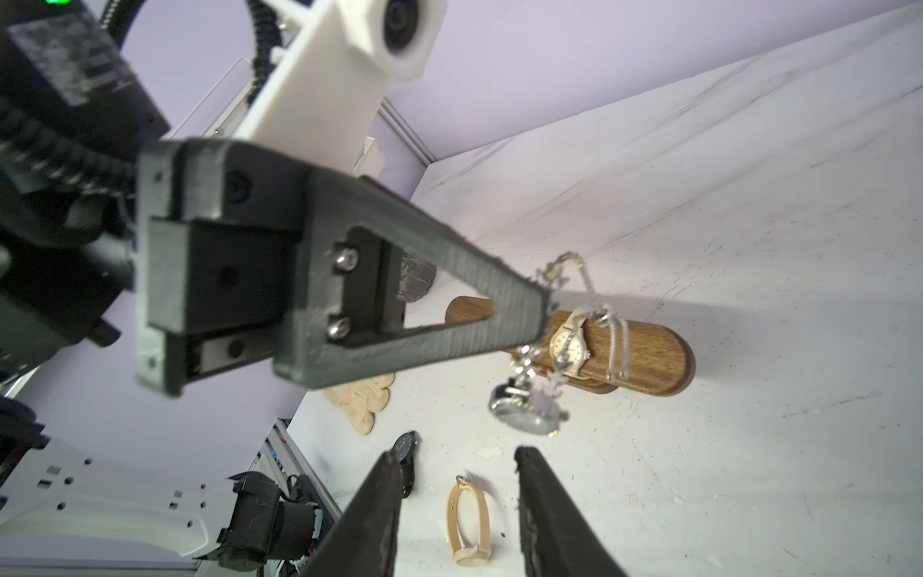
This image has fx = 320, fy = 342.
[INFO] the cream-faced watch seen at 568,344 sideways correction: right: 95mm
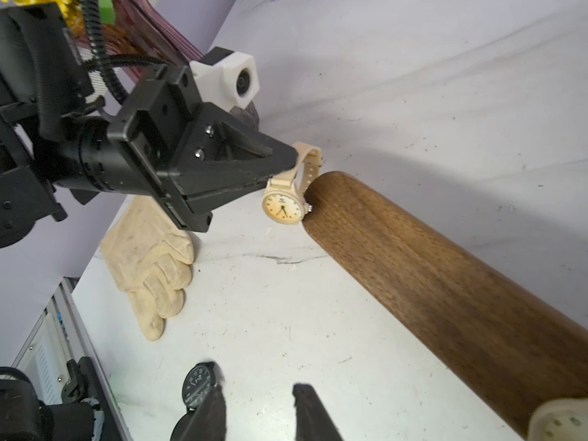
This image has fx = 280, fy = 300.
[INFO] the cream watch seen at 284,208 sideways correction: right: 17mm
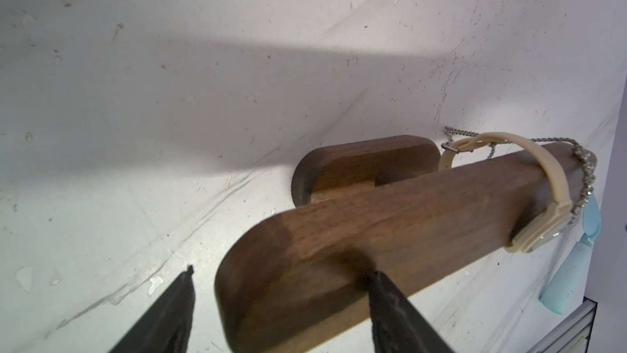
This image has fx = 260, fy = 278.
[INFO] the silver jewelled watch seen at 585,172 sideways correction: right: 188mm
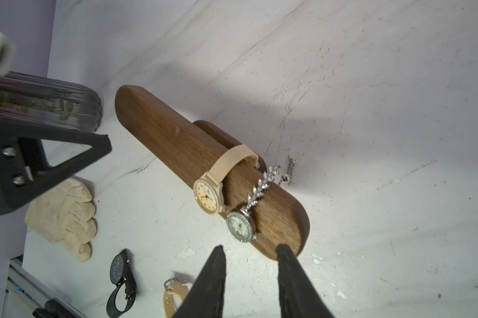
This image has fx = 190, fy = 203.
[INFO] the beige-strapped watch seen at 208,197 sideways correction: left: 37mm
